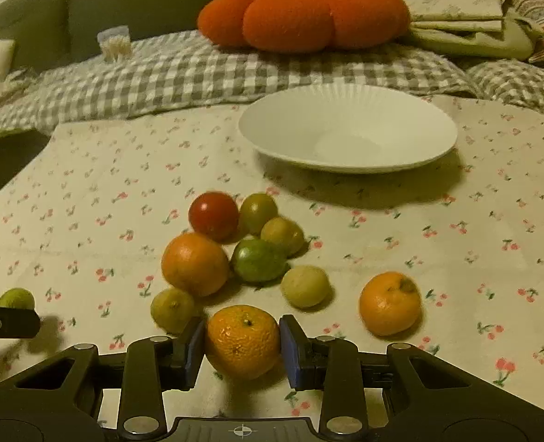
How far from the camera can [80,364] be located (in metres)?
0.071

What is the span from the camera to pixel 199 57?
501mm

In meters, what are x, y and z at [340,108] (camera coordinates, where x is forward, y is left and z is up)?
(0.380, -0.080, 0.130)

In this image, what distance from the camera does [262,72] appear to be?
0.465m

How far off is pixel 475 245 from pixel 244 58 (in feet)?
1.360

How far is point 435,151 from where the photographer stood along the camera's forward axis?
0.267m

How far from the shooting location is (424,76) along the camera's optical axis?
1.428ft

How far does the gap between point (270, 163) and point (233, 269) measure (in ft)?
0.463

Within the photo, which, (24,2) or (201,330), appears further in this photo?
(24,2)

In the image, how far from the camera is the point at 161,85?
0.479 m

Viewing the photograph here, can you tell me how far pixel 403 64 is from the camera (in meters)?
0.456

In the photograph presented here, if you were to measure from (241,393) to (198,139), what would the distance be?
1.000 feet

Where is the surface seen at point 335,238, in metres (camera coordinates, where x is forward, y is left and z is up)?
(0.242, -0.045, -0.012)

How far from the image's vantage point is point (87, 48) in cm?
93.5

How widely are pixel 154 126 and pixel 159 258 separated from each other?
0.276 metres

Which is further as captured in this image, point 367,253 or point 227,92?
point 227,92

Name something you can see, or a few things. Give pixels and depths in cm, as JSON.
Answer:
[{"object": "mandarin", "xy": [243, 338], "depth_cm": 12.3}, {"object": "checked blanket", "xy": [197, 73], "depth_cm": 47.7}, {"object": "white plate", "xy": [350, 89], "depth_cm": 39.0}, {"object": "red tomato", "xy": [213, 216], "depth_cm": 24.0}, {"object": "orange pumpkin-shaped cushion", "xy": [304, 17], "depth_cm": 41.4}]

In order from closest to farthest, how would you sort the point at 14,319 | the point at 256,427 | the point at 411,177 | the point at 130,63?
1. the point at 256,427
2. the point at 14,319
3. the point at 411,177
4. the point at 130,63
